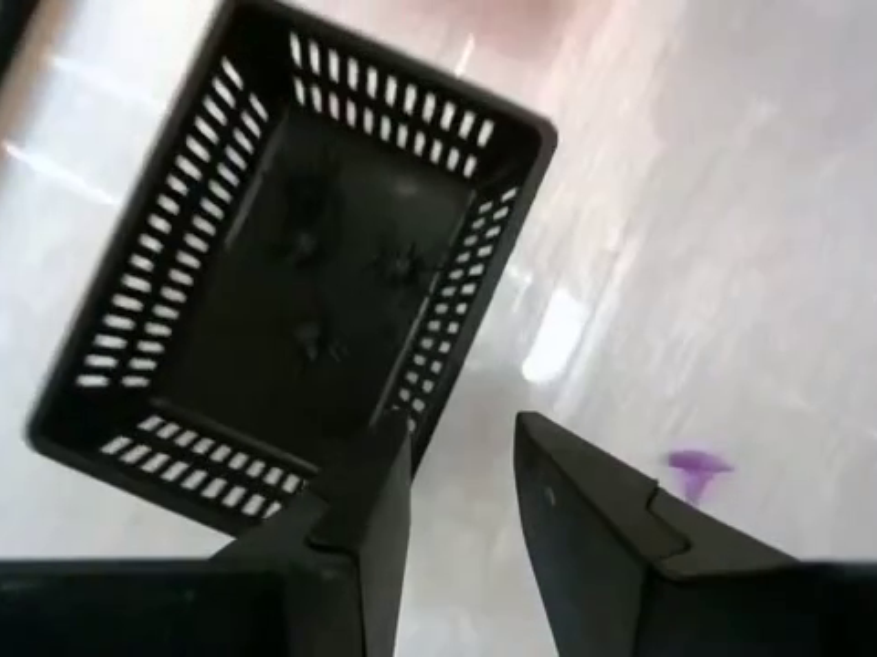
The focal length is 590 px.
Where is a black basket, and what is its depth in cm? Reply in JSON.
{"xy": [326, 210], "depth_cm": 22.9}
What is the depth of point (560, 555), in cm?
8.2
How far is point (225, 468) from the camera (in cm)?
20.5
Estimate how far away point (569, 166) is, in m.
0.24
